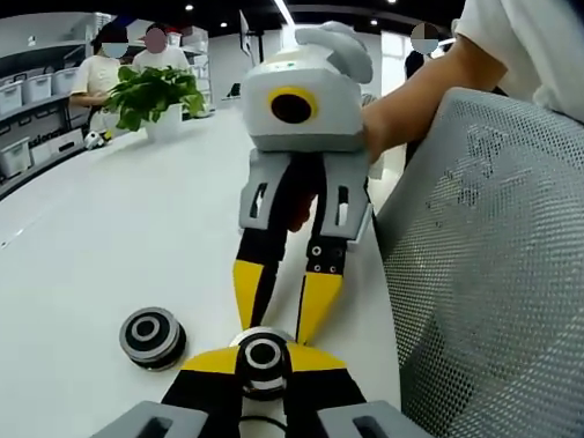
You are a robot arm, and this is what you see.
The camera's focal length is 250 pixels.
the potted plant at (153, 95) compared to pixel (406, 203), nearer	pixel (406, 203)
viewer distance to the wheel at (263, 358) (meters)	0.116
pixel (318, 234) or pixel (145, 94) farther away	pixel (145, 94)
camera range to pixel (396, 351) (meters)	0.136
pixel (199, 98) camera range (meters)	0.744
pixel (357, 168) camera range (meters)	0.155
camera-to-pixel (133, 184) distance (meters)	0.397
